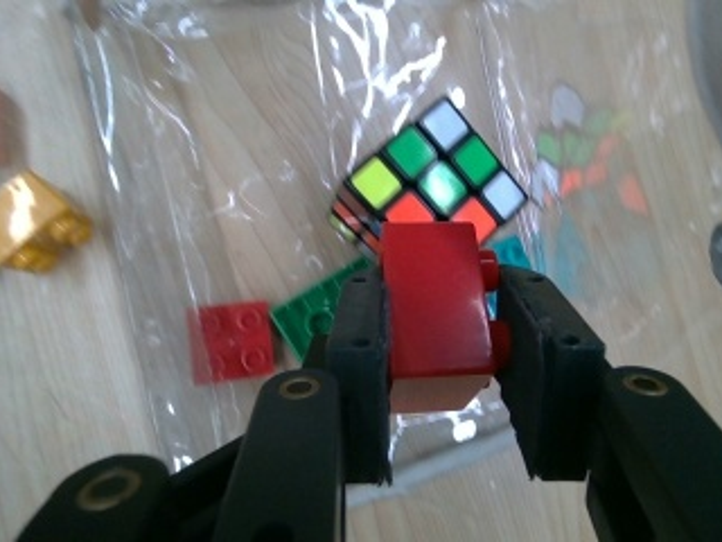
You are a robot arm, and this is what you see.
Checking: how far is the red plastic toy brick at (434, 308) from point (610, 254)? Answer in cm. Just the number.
22.7

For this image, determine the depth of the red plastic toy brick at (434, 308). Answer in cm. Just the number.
9.0

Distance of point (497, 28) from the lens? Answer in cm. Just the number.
26.6

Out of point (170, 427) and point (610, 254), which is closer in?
point (170, 427)

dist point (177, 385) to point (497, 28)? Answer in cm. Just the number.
24.5

